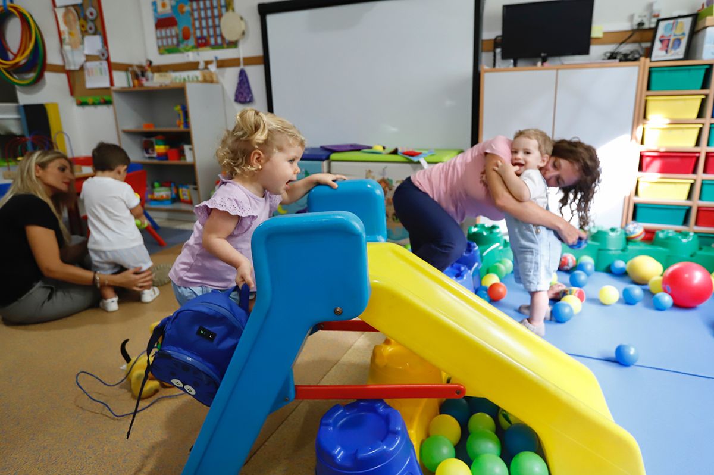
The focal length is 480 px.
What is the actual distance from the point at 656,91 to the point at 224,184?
280 centimetres

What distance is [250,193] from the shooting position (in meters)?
1.46

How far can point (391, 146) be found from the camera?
3.96m

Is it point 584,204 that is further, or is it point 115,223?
point 115,223

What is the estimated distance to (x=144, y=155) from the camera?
4.89 metres

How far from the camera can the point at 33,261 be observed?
7.69ft

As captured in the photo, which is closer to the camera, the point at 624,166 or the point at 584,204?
the point at 584,204

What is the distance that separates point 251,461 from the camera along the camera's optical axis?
4.50 feet

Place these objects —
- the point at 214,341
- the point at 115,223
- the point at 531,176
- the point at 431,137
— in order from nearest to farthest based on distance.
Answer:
1. the point at 214,341
2. the point at 531,176
3. the point at 115,223
4. the point at 431,137

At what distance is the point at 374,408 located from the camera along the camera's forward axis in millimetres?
1161

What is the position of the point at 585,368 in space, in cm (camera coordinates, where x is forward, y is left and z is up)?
(142, -68, -39)

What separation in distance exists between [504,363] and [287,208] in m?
2.90

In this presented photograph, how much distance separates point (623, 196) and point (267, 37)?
10.3ft

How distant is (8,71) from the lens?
13.5 ft

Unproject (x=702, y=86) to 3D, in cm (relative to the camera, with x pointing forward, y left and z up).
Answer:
(293, -213, 93)

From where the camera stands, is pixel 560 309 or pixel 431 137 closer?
pixel 560 309

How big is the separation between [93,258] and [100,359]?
0.74 meters

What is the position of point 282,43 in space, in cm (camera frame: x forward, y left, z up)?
(417, 65, 170)

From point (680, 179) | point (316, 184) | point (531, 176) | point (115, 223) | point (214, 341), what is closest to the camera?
point (214, 341)

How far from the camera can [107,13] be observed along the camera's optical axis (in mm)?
4539

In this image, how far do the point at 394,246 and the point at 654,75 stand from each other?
2.51m

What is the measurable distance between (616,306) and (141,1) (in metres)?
4.97

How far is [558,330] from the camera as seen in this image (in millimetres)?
2072
